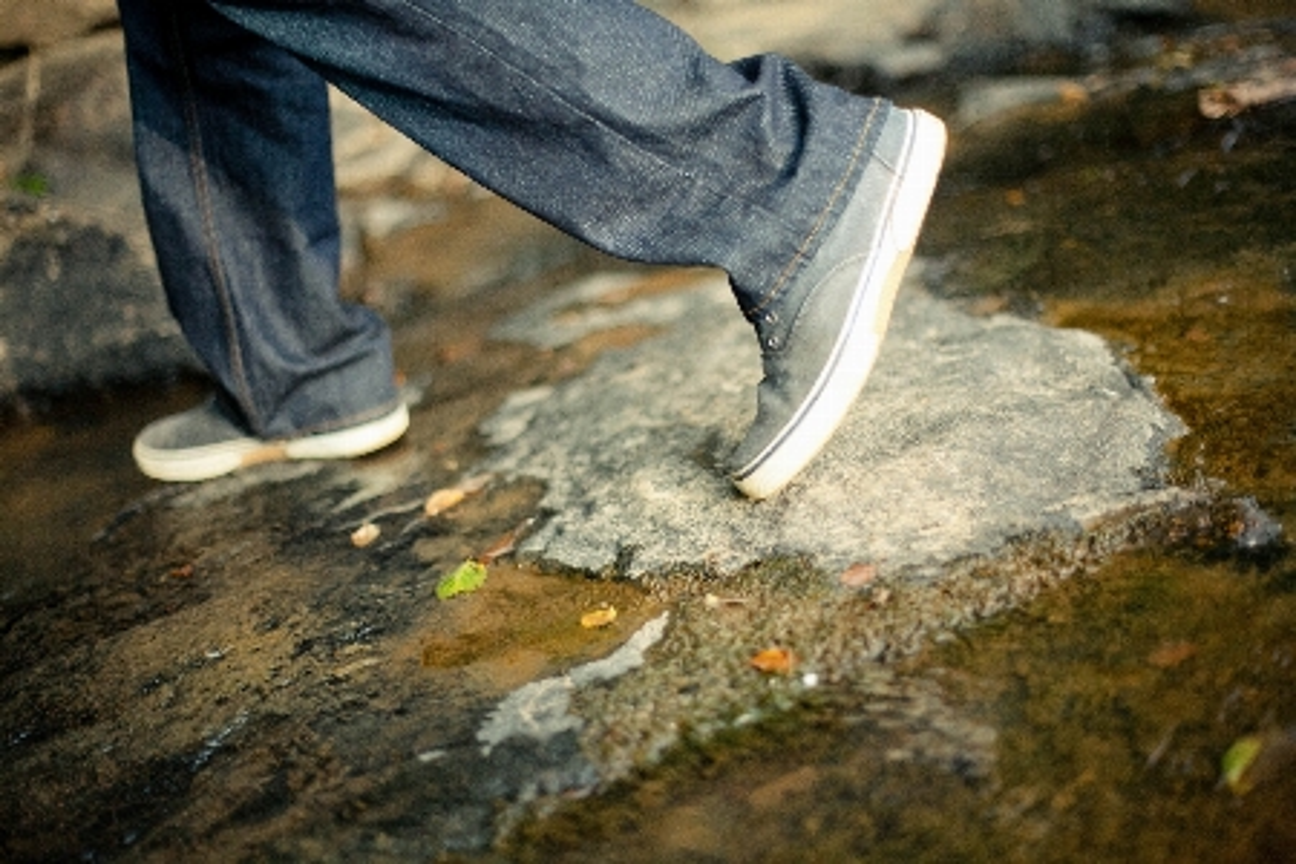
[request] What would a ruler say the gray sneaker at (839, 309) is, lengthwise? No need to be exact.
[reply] 28 centimetres
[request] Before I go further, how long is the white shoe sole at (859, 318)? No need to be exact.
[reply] 28 centimetres
